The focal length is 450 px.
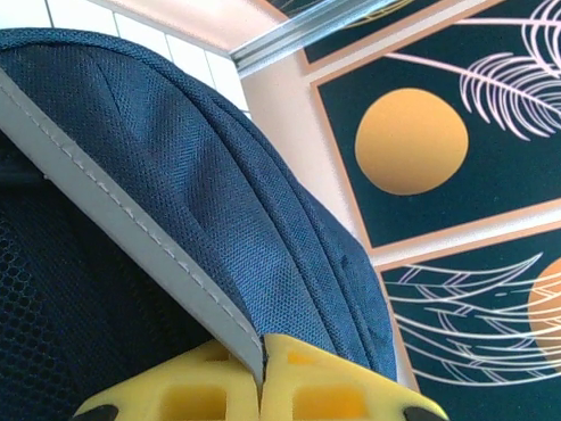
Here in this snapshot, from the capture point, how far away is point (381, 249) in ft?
2.627

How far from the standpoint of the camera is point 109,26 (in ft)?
1.663

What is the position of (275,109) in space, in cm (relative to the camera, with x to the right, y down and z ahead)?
(-0.9, -19.2, 85.1)

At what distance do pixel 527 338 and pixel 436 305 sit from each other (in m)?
0.137

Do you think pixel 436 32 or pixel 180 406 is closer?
pixel 180 406

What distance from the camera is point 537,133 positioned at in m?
0.692

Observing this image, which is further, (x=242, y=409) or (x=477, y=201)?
(x=477, y=201)

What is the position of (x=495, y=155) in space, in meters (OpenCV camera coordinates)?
(0.334, -0.087, 0.719)

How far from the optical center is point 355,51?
78.7 cm

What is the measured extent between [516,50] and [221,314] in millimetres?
759

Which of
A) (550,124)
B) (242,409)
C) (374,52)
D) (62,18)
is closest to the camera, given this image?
(242,409)

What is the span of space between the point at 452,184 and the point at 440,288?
0.173 m

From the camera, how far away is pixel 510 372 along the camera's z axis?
73.9 centimetres

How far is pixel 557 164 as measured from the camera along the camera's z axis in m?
0.687

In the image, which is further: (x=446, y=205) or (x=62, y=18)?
(x=446, y=205)

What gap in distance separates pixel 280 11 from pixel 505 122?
1.307ft

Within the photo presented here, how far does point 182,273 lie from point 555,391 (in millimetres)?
812

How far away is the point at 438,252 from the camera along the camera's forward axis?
0.766 metres

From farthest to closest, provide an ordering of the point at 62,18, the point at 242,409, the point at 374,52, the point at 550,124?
the point at 374,52 > the point at 550,124 > the point at 62,18 > the point at 242,409

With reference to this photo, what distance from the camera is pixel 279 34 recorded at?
805 mm

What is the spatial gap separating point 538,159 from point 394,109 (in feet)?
0.751

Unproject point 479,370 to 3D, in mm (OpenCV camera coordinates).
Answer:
(321, 258, 757)

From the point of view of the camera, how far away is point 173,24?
633mm
